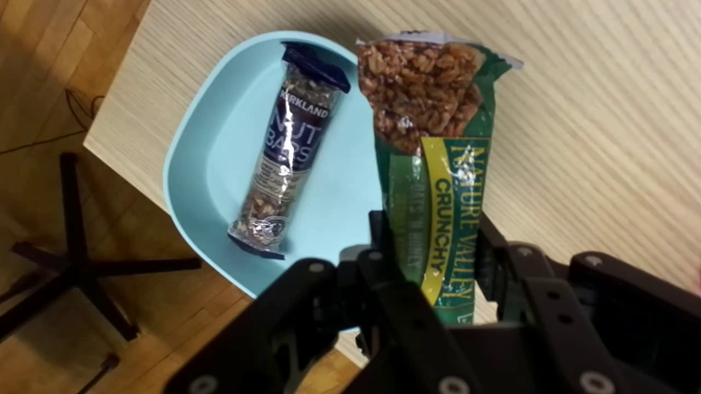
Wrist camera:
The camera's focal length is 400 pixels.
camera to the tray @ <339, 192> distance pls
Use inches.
10.8 in
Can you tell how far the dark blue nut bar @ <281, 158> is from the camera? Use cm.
24.3 cm
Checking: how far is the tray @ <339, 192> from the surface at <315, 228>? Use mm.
35 mm
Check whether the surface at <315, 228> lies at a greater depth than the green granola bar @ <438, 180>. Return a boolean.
True
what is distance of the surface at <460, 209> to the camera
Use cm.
14.4 cm
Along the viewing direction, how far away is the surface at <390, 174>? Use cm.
14.4 cm
